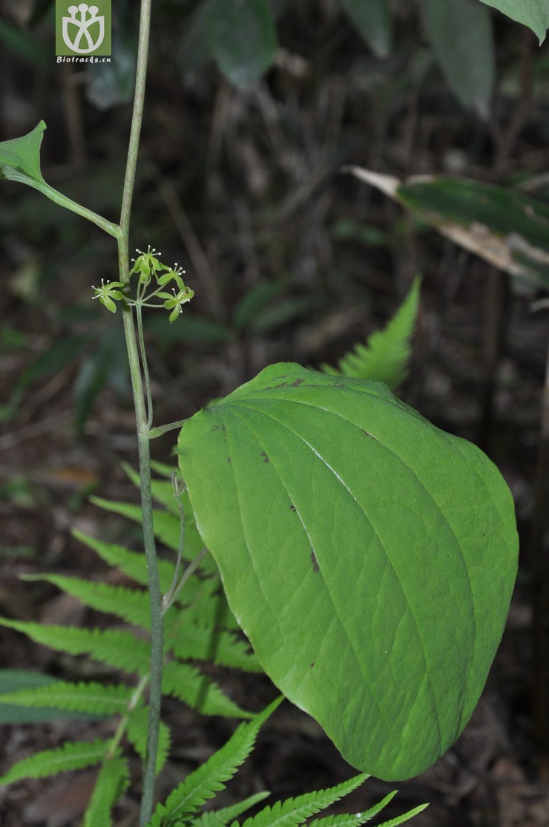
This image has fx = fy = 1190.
- the surface at column 342, row 612 camera distance: 27.8 cm
- the green leaf at column 357, row 556 camera distance: 28.1 cm
- the umbel of green flowers camera distance: 29.5 cm
- the surface at column 290, row 590 camera distance: 27.4 cm
